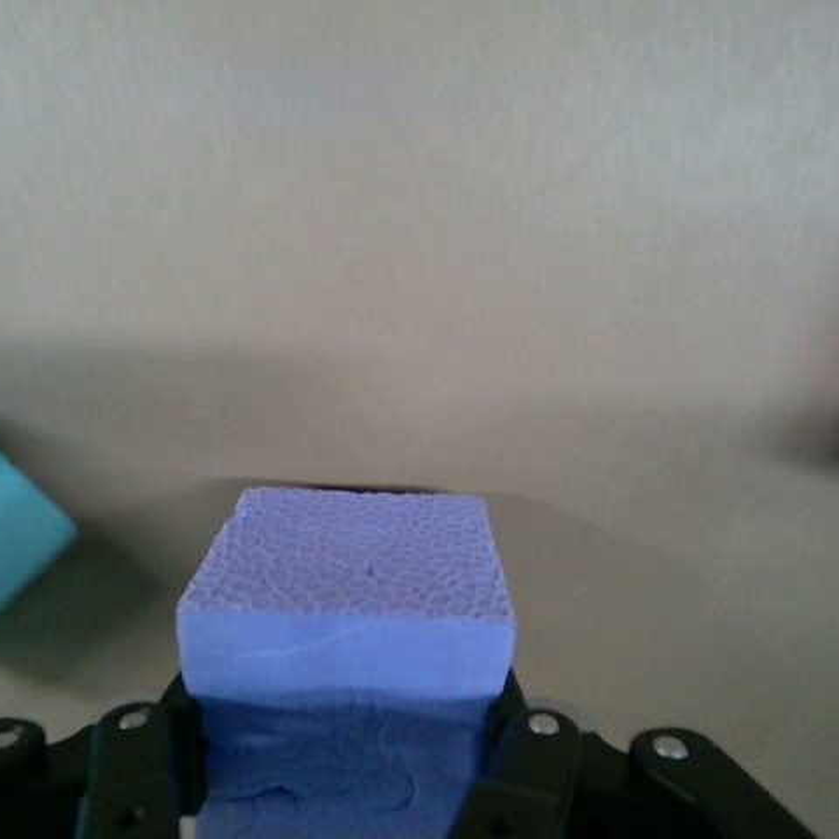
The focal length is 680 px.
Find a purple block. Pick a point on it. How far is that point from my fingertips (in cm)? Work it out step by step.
Where the fingertips would meet: pixel (354, 683), depth ≈ 16.4 cm
Purple block: pixel (346, 621), depth ≈ 11.5 cm
Ahead = object depth - fingertip depth = 11.5 - 16.4 = -4.9 cm
Right of the fingertips ≈ 0.2 cm
Down from the fingertips ≈ -2.9 cm
Total distance = √(ahead² + right² + down²) = √((-4.9)² + 0.2² + (-2.9)²) = 5.7 cm
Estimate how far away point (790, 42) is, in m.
0.158
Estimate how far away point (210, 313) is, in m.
0.176
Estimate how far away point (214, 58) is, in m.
0.162
